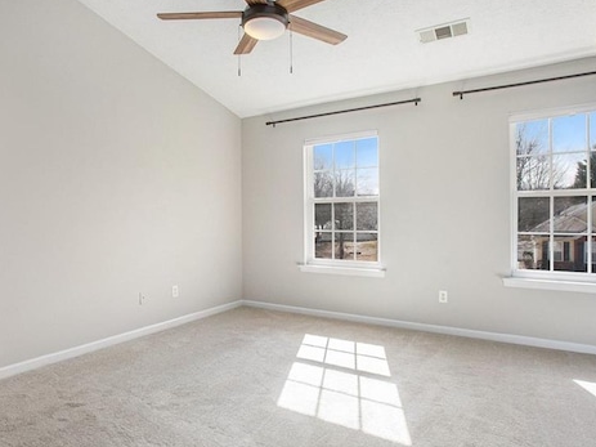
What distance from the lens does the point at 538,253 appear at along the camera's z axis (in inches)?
152

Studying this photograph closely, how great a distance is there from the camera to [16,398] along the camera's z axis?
2.48 metres

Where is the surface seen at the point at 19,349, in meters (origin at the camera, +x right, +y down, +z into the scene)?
(-2.14, 0.97, 2.93)

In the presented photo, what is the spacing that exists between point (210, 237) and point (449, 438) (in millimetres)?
3400

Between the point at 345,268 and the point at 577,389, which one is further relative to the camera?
the point at 345,268

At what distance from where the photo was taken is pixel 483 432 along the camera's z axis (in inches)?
88.1

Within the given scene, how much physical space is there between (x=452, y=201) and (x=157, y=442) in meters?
3.31

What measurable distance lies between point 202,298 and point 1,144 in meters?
2.59

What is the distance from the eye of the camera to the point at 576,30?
10.8 feet

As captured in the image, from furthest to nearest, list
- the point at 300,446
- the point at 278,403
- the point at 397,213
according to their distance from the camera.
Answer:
the point at 397,213 → the point at 278,403 → the point at 300,446

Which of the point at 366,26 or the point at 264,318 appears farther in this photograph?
the point at 264,318

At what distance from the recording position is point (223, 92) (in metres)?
4.73

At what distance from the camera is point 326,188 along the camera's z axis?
16.2 ft

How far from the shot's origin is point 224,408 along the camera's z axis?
2.43m

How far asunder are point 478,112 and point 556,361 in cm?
224

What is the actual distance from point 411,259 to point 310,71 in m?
2.16

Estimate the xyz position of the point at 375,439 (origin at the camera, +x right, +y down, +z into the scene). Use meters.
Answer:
(0.40, 1.13, 2.12)

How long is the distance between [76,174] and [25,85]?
0.76 m

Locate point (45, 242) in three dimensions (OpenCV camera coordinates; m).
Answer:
(-2.04, 0.16, 3.12)

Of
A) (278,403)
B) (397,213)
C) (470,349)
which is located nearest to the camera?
(278,403)

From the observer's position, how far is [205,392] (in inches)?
105

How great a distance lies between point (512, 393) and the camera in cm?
275

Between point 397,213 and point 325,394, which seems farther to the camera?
point 397,213
